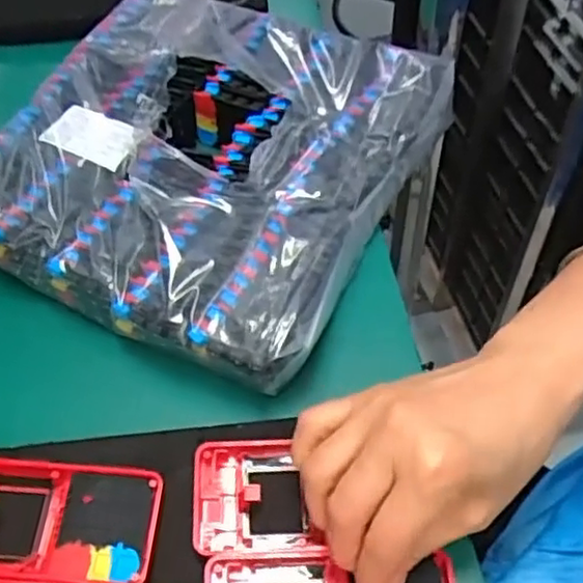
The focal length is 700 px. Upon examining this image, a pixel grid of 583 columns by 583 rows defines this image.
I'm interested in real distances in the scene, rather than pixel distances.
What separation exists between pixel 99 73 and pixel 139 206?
158 mm

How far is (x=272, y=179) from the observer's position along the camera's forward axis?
1.527 ft

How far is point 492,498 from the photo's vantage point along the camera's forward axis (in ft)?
1.020

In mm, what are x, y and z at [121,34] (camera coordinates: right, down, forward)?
(-137, -205, 573)

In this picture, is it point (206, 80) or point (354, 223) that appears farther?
point (206, 80)

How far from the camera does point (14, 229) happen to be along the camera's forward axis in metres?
0.441

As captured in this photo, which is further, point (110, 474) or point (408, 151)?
point (408, 151)

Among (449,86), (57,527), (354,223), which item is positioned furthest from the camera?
(449,86)

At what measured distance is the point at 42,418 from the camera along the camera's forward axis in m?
0.472

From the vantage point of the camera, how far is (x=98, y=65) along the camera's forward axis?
544 millimetres

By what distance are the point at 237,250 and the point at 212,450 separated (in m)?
0.125

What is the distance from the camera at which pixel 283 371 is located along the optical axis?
1.310 ft

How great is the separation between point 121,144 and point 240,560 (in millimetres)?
285

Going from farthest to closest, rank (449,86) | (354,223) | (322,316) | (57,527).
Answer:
(449,86) → (354,223) → (322,316) → (57,527)

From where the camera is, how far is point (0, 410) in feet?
1.590

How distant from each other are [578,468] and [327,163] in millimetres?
249

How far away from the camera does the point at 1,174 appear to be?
1.538ft

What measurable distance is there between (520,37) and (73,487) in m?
0.673

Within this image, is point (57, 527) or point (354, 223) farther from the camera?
point (354, 223)

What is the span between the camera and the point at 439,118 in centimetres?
52.5

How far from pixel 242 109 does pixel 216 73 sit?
0.045 metres

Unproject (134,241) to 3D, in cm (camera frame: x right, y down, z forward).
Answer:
(-9.9, -3.1, 43.8)

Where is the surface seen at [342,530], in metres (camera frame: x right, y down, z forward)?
(0.023, 0.109, 0.312)
